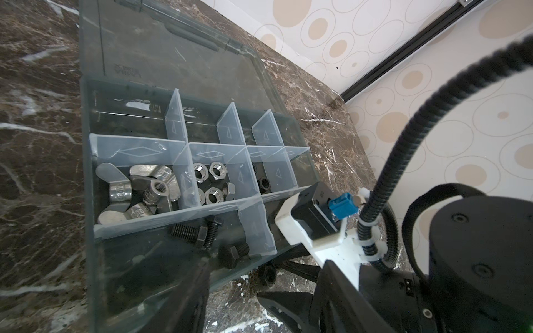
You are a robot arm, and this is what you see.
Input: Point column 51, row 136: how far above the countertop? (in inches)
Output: 0.0 inches
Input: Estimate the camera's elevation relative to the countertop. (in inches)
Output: 8.8 inches
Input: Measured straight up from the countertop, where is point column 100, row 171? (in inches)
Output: 0.8 inches
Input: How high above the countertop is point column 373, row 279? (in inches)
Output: 5.3 inches
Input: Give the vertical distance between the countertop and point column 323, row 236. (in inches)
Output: 5.3 inches
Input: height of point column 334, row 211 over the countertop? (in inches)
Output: 5.8 inches
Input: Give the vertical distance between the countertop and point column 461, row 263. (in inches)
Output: 8.0 inches
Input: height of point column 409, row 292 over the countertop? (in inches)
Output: 6.2 inches
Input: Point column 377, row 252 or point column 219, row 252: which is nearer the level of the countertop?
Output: Point column 219, row 252
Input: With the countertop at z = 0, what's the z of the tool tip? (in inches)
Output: 5.5 inches
